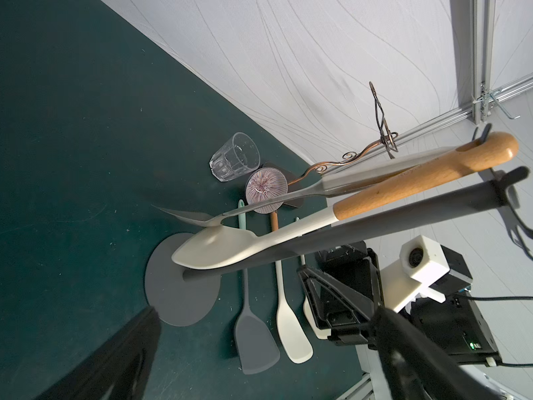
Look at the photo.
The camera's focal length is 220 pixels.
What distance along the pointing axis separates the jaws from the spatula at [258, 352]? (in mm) 178 mm along the approach axis.
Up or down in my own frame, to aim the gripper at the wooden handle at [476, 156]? You'd move up.
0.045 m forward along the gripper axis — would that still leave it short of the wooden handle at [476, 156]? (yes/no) Yes
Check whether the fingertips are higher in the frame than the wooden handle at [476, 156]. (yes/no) No.
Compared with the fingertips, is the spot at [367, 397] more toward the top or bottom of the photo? The spot at [367, 397] is nearer the bottom of the photo than the fingertips.
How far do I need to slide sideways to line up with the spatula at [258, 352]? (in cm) Something like 1.6 cm to the left.
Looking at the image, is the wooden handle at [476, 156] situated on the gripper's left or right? That's right.
